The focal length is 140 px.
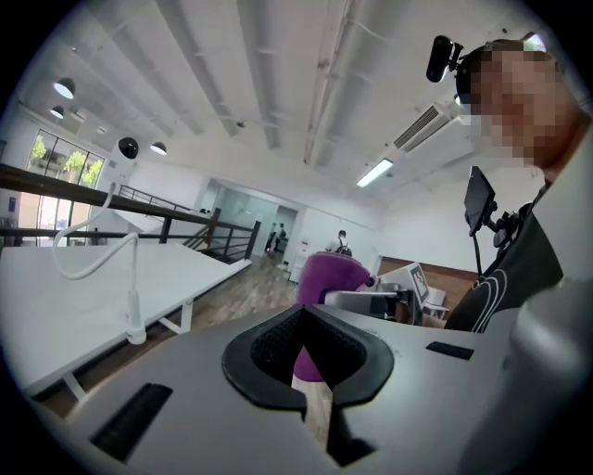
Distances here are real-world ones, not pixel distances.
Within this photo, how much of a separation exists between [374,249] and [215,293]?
4.959 metres

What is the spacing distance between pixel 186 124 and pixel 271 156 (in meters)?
3.513

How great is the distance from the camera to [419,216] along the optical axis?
3.085 metres

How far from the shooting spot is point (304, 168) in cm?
478.2

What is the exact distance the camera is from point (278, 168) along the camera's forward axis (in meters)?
4.790

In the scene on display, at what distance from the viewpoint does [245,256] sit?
4.505m

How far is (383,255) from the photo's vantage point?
428.9 centimetres

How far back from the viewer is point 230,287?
2626 mm

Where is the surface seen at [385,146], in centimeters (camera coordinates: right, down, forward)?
(209.1, -208.7, 260.8)

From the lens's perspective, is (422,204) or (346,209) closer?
(422,204)

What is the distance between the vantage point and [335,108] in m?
2.219

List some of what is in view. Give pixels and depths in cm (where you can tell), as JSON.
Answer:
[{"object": "white beamed ceiling", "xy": [278, 84]}, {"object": "strip light", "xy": [374, 173], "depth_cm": 281.3}]

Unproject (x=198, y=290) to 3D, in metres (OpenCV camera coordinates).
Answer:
(-0.488, 0.277, 0.604)

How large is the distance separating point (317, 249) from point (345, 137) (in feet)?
11.046

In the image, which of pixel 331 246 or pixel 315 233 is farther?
pixel 315 233

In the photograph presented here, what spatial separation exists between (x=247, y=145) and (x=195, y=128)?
229.9 centimetres

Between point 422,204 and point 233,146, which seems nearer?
point 422,204

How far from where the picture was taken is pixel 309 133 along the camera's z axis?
124.93 inches
